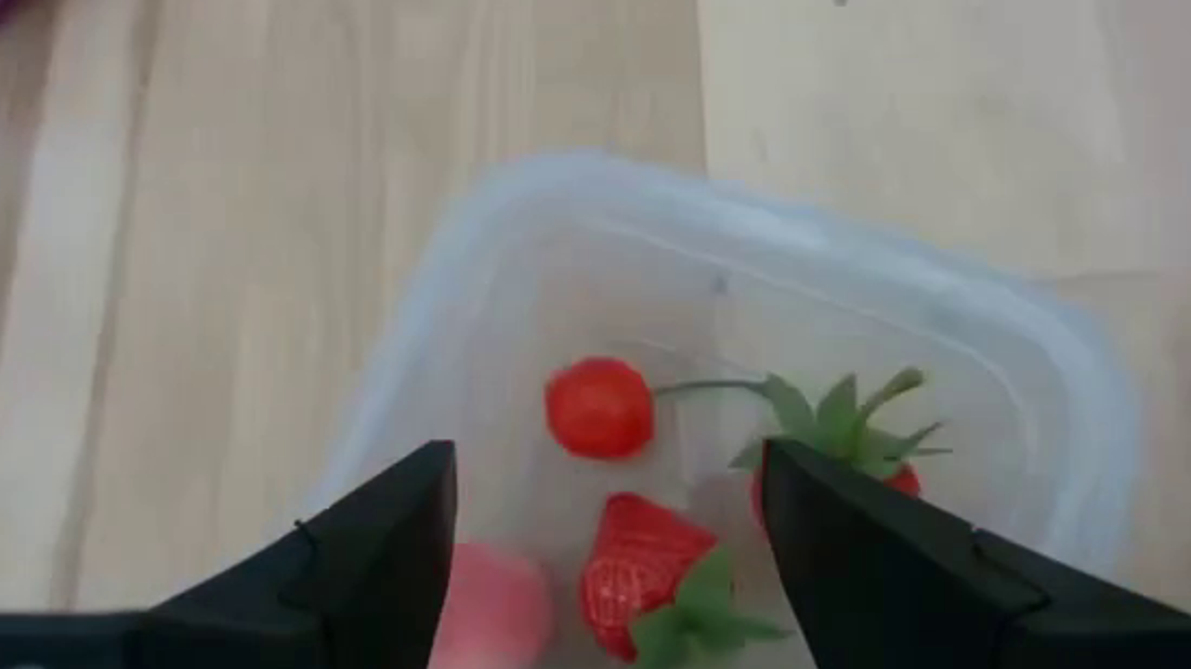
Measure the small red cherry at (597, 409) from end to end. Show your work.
Actual size ~ 2.5 cm
Edge pixels: (544, 409), (655, 409)
Size in the image = 655 - 544 = 111 px
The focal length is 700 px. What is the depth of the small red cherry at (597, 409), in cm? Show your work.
Distance = focal length * actual size / size in the image = 700 * 2.5 / 111 = 15.8 cm
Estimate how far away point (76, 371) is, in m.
0.224
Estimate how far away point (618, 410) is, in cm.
15.5
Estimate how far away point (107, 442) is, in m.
0.215
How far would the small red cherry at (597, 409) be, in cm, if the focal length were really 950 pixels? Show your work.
Distance = focal length * actual size / size in the image = 950 * 2.5 / 111 = 21.4 cm
